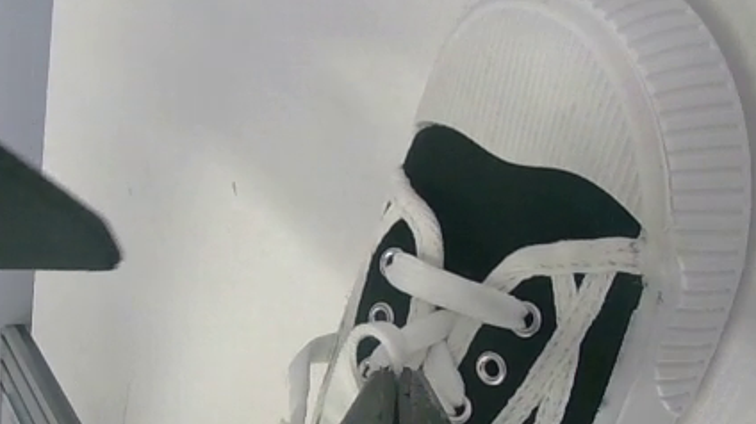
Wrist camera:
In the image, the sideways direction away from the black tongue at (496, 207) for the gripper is left.
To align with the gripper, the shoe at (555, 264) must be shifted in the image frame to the left.
